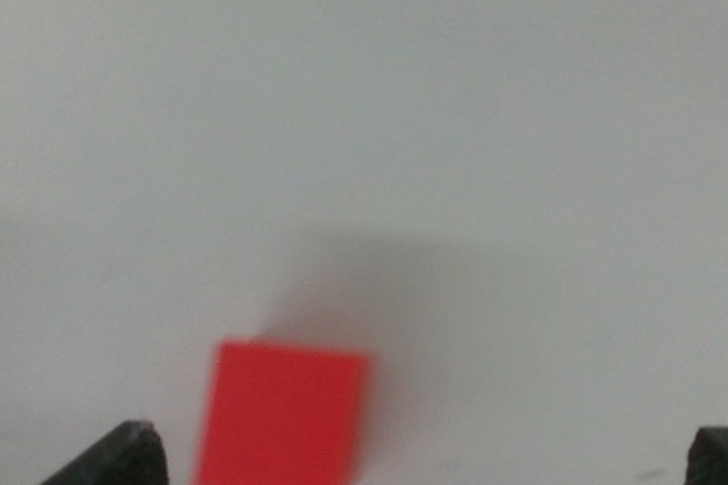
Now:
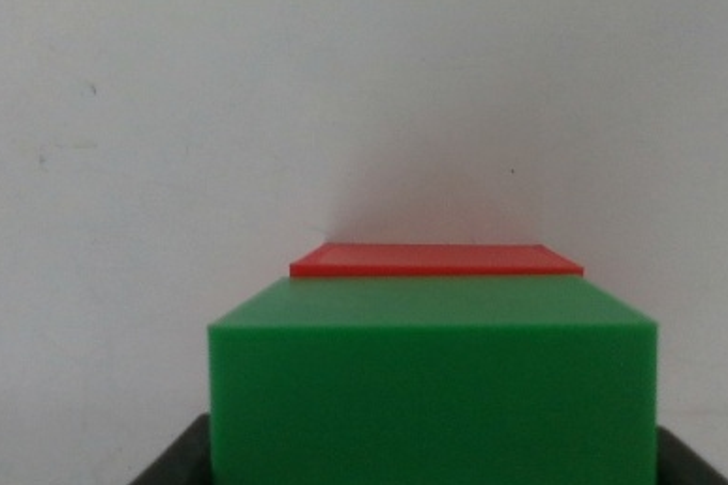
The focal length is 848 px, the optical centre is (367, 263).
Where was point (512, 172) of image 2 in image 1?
[363, 321]
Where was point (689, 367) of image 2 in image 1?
[450, 445]
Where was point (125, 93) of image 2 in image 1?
[161, 254]
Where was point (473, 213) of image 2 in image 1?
[339, 341]
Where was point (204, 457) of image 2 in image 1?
on the gripper
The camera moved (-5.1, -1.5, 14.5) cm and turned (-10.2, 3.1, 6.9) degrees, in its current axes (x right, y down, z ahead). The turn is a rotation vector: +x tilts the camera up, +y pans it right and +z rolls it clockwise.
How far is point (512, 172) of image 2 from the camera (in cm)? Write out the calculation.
Match in image 1: (363, 321)
Lens distortion: small
With the camera's turn undone = (363, 321) rotated by (10.2, -3.1, -6.9) degrees = (315, 173)
Parallax in x = 315 − 512 = -197 px
Pixels from centre = 315 − 367 = -52 px
Depth = (focal length × move right − pixels from centre × move ahead) ÷ parallax = (848 × (-5.1) − (-52) × 14.5) ÷ (-197) = (-4324.8 − (-754)) ÷ (-197) = -3570.8 ÷ (-197) = 18.1 cm
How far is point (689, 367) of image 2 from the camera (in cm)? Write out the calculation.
Match in image 1: (450, 445)
Lens distortion: small
With the camera's turn undone = (450, 445) rotated by (10.2, -3.1, -6.9) degrees = (414, 283)
Parallax in x = 414 − 689 = -275 px
Pixels from centre = 414 − 367 = 47 px
Depth = (focal length × move right − pixels from centre × move ahead) ÷ parallax = (848 × (-5.1) − 47 × 14.5) ÷ (-275) = (-4324.8 − 681.5) ÷ (-275) = -5006.3 ÷ (-275) = 18.2 cm
